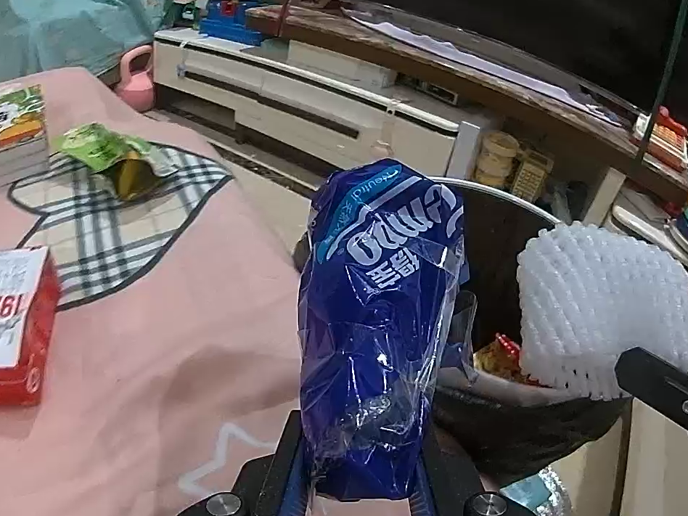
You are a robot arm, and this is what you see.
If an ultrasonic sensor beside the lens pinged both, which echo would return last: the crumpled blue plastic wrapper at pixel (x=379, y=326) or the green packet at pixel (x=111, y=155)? the green packet
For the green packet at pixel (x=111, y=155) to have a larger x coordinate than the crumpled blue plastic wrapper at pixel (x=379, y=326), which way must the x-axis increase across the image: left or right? left
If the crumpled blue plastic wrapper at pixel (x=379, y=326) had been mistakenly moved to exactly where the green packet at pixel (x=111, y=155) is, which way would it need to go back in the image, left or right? right
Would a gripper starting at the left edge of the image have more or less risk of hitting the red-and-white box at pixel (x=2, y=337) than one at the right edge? more
